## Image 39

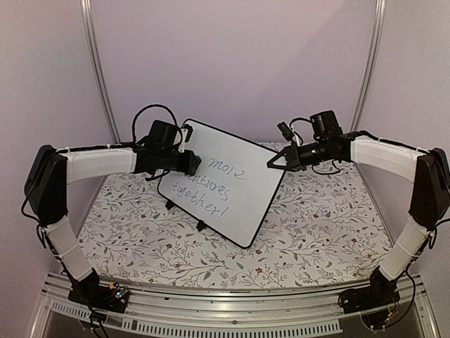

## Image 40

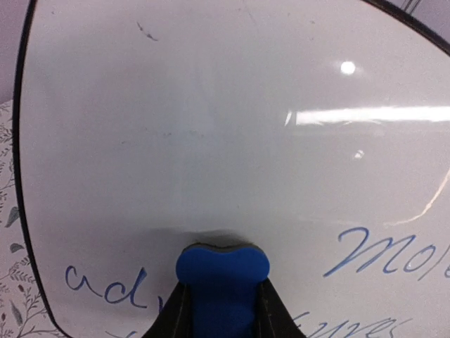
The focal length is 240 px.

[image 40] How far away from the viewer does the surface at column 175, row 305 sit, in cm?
7.3 cm.
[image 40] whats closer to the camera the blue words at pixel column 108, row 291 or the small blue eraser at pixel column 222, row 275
The small blue eraser.
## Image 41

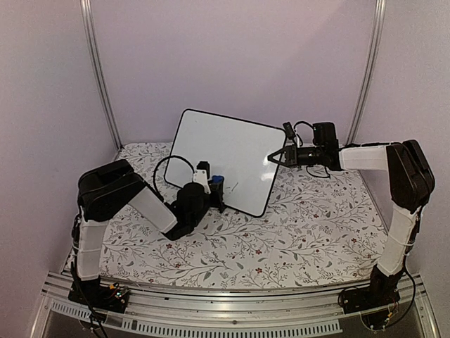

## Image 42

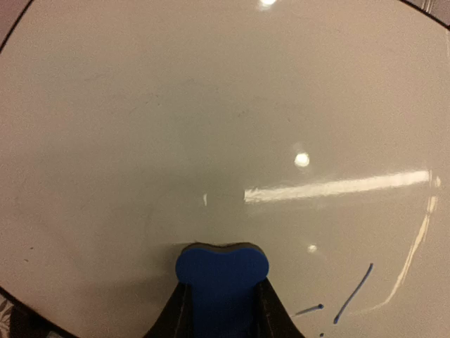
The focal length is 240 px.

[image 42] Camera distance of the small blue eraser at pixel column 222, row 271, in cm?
8.3 cm.
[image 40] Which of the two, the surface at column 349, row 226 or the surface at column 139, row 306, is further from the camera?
The surface at column 139, row 306.
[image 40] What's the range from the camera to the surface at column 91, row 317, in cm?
12.7 cm.
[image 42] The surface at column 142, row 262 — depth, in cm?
10.6 cm.
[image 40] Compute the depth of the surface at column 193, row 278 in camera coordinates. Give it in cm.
8.3 cm.
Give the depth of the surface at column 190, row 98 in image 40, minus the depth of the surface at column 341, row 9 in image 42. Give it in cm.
-3.6 cm.
